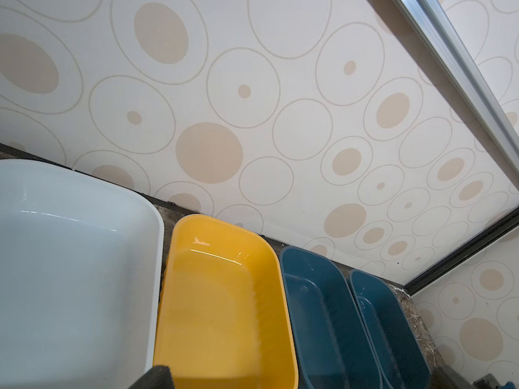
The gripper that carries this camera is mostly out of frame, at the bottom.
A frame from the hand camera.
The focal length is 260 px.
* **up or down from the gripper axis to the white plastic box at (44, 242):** down
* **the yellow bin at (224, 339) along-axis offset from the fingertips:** 0.19 meters
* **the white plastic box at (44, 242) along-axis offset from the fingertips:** 0.19 meters
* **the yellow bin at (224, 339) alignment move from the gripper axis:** left 0.10 meters, down 0.19 meters
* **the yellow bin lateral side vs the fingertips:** left
